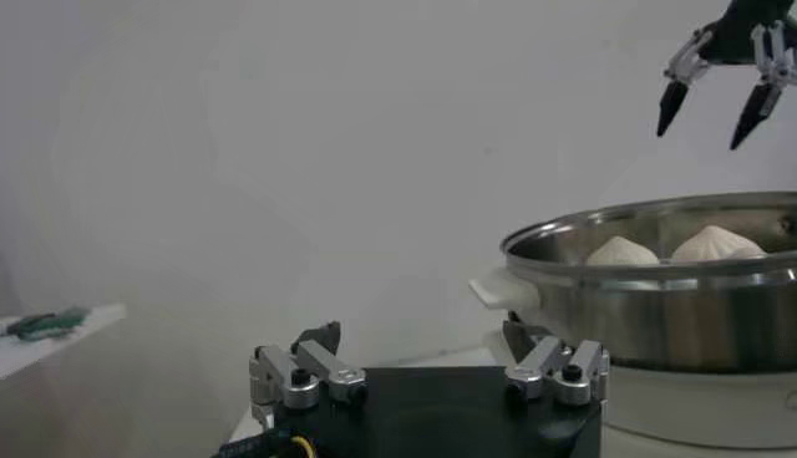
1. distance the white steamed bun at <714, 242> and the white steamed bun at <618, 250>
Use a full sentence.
From the white steamed bun at <714, 242> to the white steamed bun at <618, 250> it is 8.5 centimeters.
